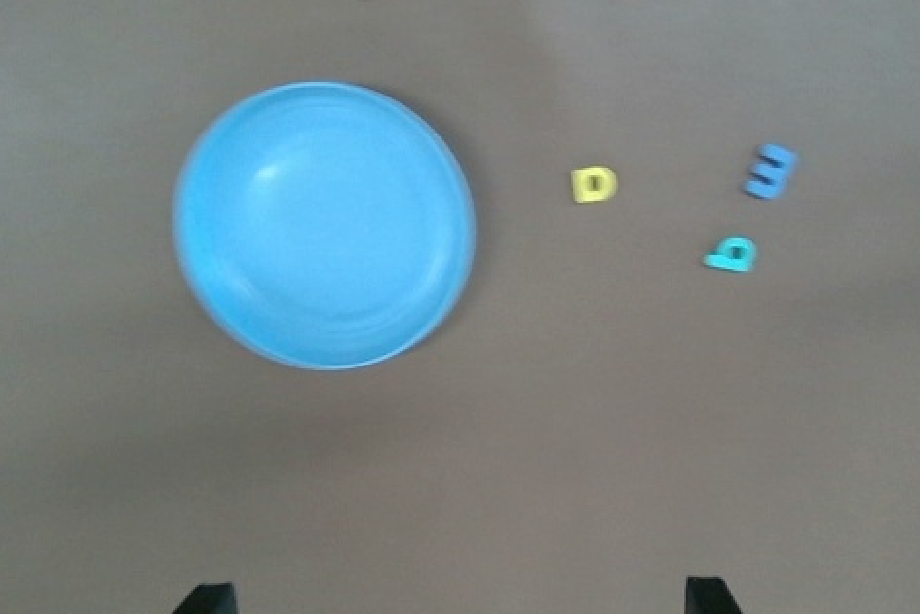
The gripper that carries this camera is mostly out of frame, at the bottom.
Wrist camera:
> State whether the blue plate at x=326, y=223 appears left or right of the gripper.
left
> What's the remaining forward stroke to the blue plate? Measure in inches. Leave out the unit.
14.9
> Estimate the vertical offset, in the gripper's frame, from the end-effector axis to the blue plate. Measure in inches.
up by 3.5
